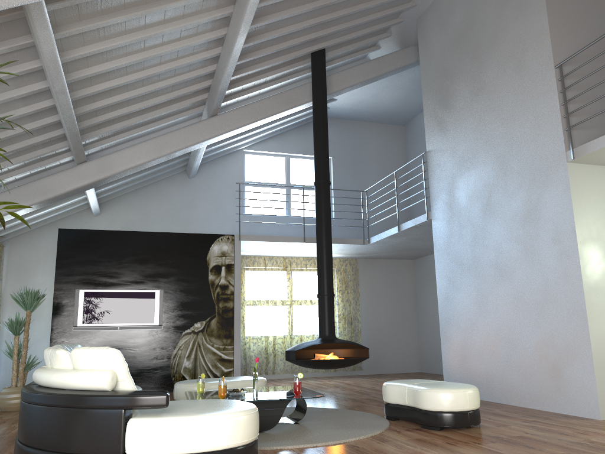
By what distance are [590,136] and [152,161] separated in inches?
219

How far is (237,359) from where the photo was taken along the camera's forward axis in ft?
28.8

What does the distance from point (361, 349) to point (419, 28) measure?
5.11 m

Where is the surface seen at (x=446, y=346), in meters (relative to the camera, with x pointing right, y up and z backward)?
(2.00, -1.65, -7.27)

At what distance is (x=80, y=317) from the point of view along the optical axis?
816cm

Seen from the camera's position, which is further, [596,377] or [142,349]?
[142,349]

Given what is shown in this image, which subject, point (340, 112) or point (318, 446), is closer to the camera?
point (318, 446)

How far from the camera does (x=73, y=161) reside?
7703 mm

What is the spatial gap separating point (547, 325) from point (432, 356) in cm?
589

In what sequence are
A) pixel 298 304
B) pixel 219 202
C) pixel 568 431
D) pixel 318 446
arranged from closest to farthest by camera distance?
1. pixel 318 446
2. pixel 568 431
3. pixel 219 202
4. pixel 298 304

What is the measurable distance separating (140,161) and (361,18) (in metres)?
3.82

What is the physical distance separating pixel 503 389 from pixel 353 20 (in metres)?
5.37

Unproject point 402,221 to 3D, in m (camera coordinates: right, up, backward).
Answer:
(2.33, 0.13, -12.20)

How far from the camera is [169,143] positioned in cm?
756

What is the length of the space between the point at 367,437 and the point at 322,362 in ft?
8.17

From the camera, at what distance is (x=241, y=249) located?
10.1 metres

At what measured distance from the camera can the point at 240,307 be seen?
8.98 metres

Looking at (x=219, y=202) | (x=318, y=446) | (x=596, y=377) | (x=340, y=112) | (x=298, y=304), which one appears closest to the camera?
(x=318, y=446)

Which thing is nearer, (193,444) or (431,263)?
(193,444)

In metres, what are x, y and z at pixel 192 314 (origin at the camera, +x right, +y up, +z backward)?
(-1.83, -1.45, -8.72)

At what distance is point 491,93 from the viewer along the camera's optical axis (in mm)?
6564

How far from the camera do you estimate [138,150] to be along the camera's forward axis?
24.3 feet

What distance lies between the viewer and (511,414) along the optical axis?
5294 mm
